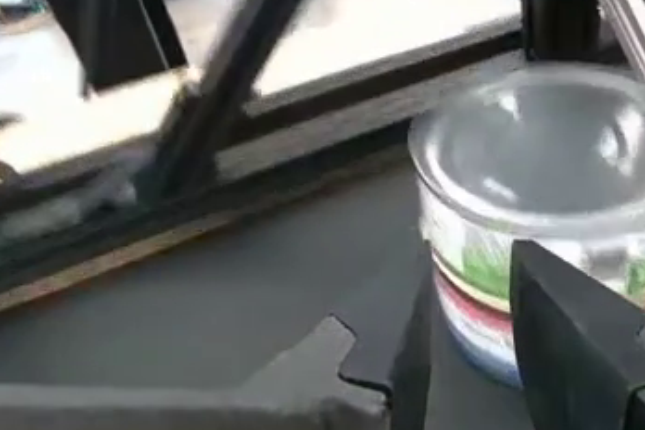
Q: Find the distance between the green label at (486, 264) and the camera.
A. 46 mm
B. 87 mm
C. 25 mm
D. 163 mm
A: D
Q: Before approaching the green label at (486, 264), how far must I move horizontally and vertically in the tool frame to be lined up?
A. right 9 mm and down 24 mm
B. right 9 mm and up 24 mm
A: A
